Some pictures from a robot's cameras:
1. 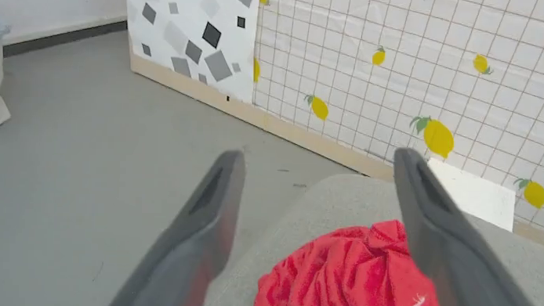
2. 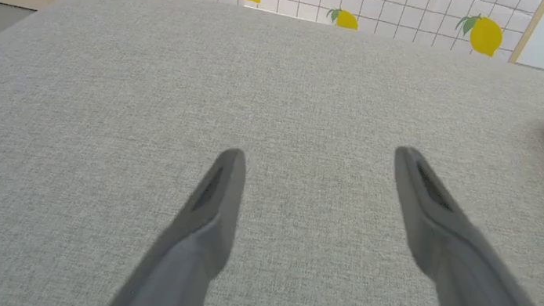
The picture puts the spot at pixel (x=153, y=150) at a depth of 9.4 inches.
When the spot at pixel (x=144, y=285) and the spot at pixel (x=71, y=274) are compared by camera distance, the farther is the spot at pixel (x=71, y=274).
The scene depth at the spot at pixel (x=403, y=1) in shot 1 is 32.9 inches.
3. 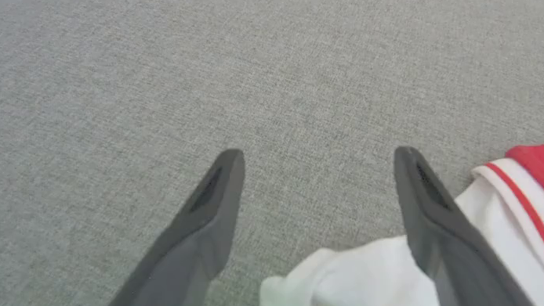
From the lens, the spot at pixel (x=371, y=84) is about 7.5 inches away.
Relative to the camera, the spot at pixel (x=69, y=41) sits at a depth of 8.1 inches.
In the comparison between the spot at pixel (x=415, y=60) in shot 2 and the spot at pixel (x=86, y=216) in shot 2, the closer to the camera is the spot at pixel (x=86, y=216) in shot 2.
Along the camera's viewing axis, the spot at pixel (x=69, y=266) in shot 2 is 7.3 inches out.
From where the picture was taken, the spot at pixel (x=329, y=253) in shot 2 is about 7.8 inches away.
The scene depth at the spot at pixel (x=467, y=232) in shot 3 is 2.9 inches.
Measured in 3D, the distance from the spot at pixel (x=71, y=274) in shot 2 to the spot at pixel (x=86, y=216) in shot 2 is 1.2 inches.
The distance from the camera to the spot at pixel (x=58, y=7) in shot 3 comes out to 9.0 inches.
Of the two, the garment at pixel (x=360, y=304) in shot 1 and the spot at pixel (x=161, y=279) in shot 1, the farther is the garment at pixel (x=360, y=304) in shot 1.
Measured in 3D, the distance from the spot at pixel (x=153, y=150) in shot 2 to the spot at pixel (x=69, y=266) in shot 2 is 3.1 inches.
